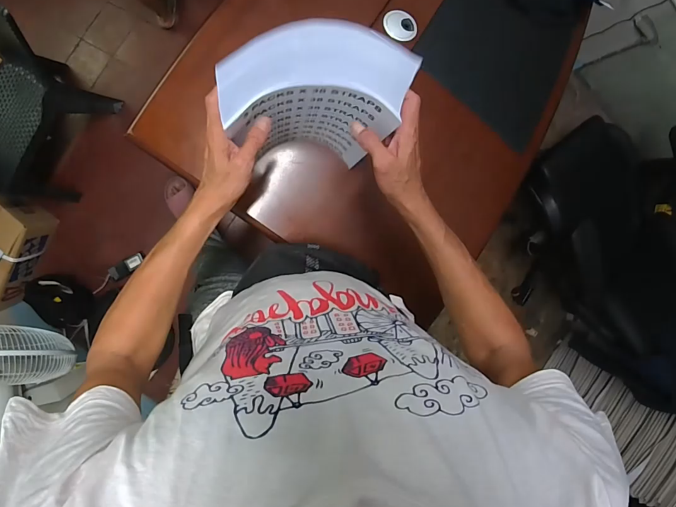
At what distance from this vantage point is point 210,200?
41.8cm

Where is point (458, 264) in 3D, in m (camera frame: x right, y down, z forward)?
(0.150, 0.014, 0.460)

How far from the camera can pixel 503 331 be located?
1.434 feet

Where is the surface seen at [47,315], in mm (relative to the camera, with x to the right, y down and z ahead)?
(-1117, 264, 1194)

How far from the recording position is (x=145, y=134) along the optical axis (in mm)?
607

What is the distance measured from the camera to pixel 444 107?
69.2 centimetres

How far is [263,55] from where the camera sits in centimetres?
33.0

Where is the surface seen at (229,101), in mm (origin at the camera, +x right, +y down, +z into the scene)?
(-103, -151, 353)

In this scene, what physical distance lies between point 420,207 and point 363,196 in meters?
0.248

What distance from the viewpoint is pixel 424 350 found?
0.319m

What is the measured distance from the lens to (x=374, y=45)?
0.328 m

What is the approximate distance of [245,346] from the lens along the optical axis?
0.316 meters

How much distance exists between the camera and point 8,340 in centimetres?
66.7

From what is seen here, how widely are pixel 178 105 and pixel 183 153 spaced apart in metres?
0.093

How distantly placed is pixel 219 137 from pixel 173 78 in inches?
12.96

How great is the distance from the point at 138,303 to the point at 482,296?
400 mm
